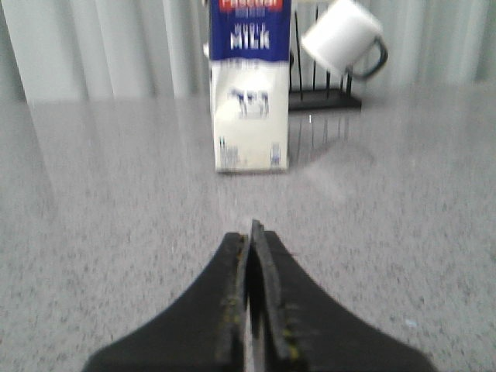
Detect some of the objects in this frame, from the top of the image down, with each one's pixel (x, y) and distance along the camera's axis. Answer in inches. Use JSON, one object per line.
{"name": "white mug", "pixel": [346, 31], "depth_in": 20.7}
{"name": "milk carton", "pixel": [249, 42], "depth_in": 13.3}

